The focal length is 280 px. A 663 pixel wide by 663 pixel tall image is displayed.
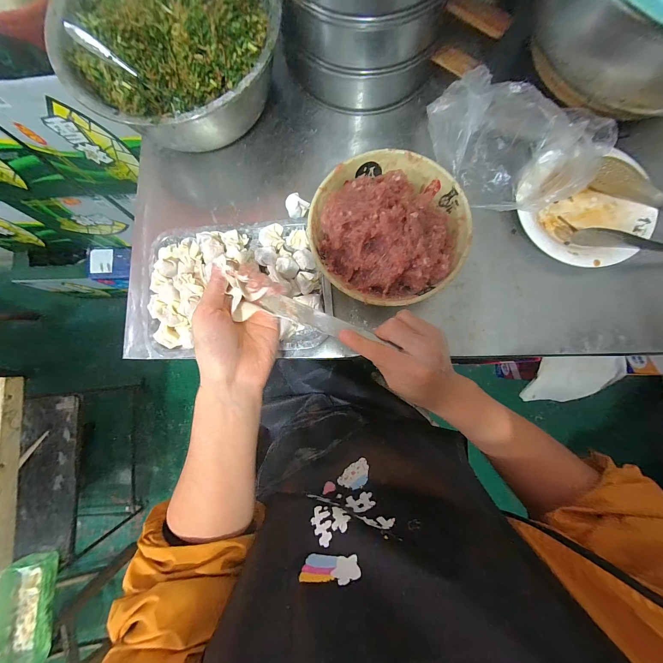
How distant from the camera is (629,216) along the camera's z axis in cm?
37.0

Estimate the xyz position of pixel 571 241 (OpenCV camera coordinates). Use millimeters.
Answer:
(318, -119, 368)

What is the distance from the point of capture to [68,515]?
822 millimetres

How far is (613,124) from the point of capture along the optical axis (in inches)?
12.84

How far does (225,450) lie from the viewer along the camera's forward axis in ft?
0.783

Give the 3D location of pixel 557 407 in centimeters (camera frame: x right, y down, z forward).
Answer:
(76.7, 26.0, 94.4)

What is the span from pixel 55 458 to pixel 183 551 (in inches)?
38.68

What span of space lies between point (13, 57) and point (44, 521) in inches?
42.98

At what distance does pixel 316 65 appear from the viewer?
0.395 meters

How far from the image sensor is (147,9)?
0.332m

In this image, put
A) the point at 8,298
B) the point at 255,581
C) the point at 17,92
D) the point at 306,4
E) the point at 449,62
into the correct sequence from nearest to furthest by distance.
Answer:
the point at 255,581
the point at 306,4
the point at 449,62
the point at 17,92
the point at 8,298

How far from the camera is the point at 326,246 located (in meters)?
0.341

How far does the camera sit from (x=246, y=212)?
411 mm

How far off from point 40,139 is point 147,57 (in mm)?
322

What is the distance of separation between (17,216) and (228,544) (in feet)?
3.461

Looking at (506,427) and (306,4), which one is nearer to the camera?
(506,427)

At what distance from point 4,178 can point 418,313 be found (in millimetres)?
892

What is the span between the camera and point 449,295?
390mm

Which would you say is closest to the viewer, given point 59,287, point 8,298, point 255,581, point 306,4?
point 255,581

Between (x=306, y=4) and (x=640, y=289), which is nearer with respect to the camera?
(x=306, y=4)

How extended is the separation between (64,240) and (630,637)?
1351 millimetres

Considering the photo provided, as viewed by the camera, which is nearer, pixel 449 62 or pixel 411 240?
pixel 411 240

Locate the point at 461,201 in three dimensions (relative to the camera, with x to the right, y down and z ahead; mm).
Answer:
(156, -157, 334)
